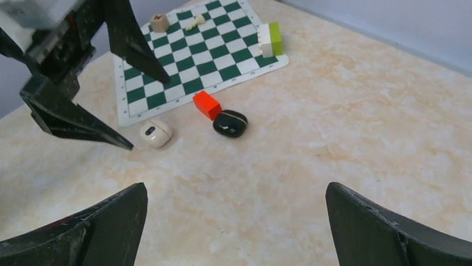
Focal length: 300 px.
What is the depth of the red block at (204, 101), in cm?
54.0
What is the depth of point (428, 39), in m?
0.512
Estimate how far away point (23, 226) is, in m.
0.458
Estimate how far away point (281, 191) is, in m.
0.413
